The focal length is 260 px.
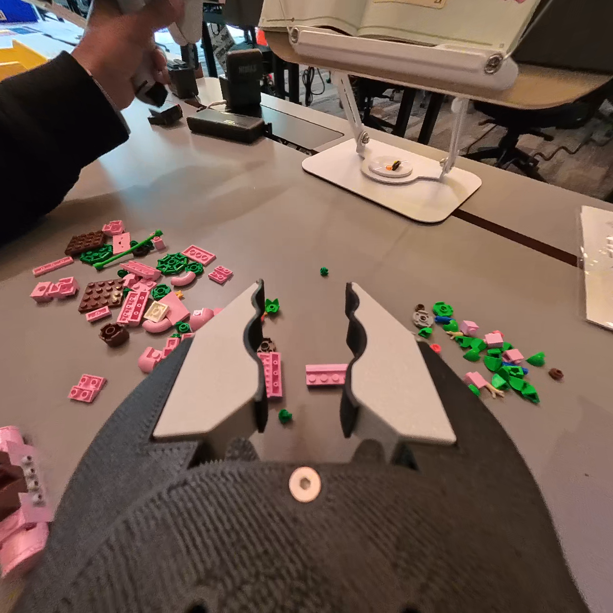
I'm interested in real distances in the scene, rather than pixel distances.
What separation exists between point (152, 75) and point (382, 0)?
0.262 m

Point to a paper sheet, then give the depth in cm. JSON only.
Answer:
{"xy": [597, 265], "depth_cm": 26.0}

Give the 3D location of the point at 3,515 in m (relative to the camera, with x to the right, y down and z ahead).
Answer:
(-0.138, 0.095, 0.117)

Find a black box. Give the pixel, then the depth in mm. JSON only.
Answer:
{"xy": [225, 124], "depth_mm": 433}

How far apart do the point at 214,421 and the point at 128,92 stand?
393 millimetres

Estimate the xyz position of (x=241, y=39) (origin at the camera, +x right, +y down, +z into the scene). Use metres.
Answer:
(-0.766, -3.129, 3.017)

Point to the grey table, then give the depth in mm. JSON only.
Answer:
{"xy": [265, 205], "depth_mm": 324}

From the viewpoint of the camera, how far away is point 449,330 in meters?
0.209

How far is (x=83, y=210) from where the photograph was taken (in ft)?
1.010

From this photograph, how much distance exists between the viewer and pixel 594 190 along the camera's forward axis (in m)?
1.790

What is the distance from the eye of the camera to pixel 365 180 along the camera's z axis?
1.176 ft

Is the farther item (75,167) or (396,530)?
(75,167)

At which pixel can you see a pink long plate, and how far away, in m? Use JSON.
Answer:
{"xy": [325, 374], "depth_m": 0.180}

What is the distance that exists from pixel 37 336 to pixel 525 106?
1.376ft

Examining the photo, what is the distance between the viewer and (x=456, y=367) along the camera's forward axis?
0.628 feet

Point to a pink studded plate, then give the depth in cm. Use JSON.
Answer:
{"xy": [273, 378], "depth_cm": 17.9}

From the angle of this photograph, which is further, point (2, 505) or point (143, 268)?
point (143, 268)

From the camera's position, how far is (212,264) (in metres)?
0.256

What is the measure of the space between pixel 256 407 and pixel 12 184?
1.124 feet

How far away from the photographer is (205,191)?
1.115 ft

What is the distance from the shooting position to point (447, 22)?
7.85 inches

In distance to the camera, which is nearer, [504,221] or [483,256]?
[483,256]
